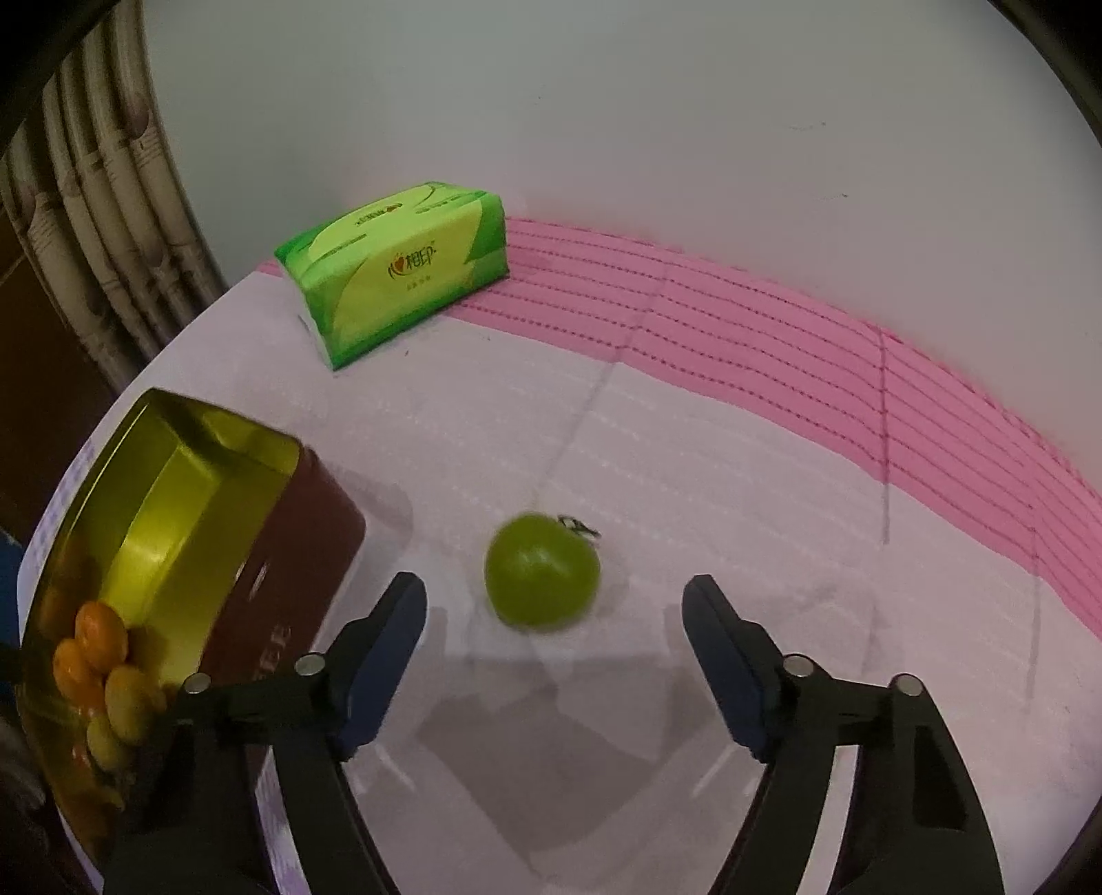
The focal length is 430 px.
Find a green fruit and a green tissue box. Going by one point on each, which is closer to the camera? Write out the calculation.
Green fruit: at (541, 560), depth ≈ 12.2 cm
Green tissue box: at (396, 259), depth ≈ 20.5 cm
Compare the depths: 12.2 < 20.5
Closer to the camera: green fruit
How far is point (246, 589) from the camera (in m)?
0.102
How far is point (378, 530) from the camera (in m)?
0.165
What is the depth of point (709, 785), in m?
0.103
